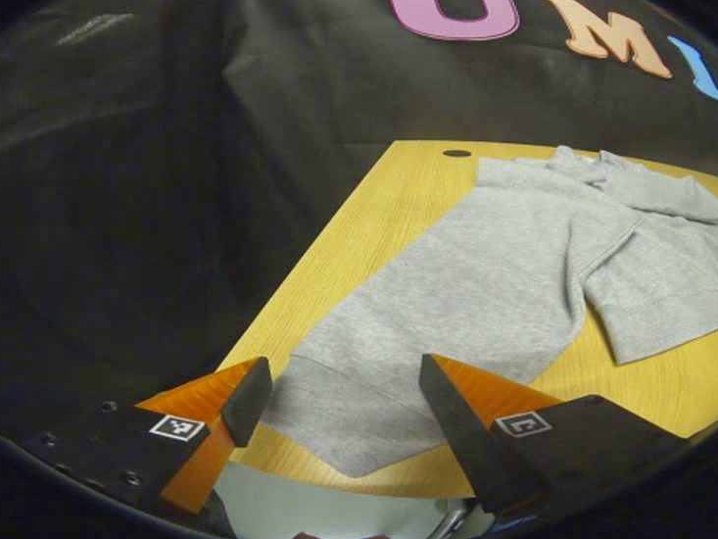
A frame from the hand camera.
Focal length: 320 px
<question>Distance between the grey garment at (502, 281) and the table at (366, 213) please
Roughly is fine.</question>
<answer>Just about 17 centimeters.</answer>
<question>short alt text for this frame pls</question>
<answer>Gripper over grey garment on wooden table</answer>
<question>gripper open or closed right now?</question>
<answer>Open</answer>
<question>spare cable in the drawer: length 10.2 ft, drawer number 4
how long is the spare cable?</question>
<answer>10.2 ft</answer>
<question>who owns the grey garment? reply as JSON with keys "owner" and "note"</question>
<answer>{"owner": null, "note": "can't tell from the photo"}</answer>
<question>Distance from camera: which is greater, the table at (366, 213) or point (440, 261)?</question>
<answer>Probably the table at (366, 213).</answer>
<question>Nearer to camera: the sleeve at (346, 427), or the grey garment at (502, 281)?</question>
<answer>The sleeve is nearer.</answer>
